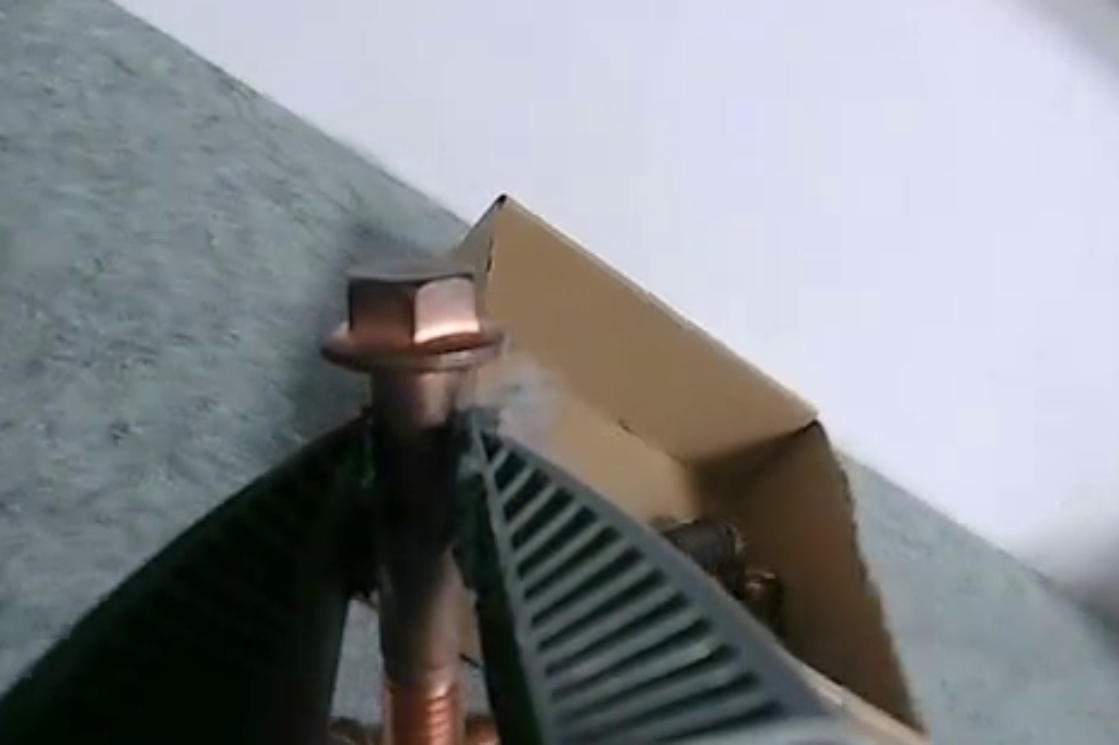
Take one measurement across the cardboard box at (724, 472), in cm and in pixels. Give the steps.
True span ≈ 17.5 cm
Endpoints: (462, 248), (881, 607)
Span in the image = √((881 − 462)² + (607 − 248)²) = 552 px
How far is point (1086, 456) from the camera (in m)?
0.528
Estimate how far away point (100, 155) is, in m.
0.346
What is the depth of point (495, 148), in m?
0.451
